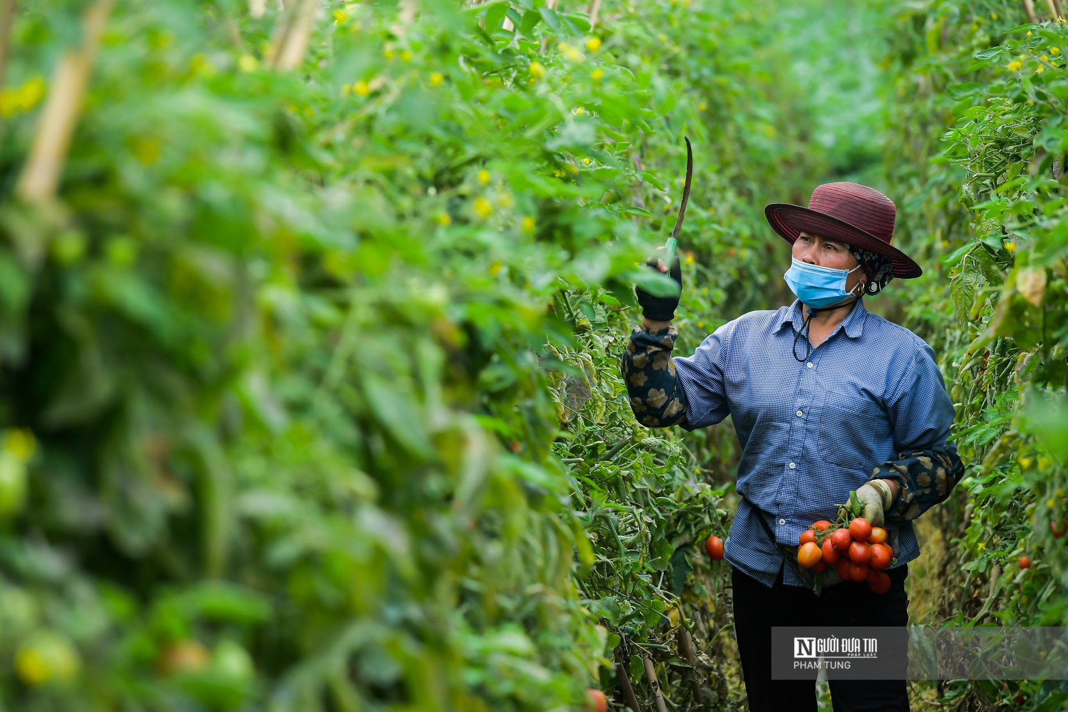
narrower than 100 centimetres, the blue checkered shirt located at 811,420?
Yes.

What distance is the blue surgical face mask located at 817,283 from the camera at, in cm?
323.5 centimetres.

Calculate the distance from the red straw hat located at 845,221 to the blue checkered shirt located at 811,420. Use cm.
42.6 centimetres.

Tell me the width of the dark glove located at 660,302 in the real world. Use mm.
88 millimetres.

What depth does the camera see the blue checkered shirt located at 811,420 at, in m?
3.178 metres.

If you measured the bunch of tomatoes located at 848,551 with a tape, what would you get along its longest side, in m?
0.186 metres.

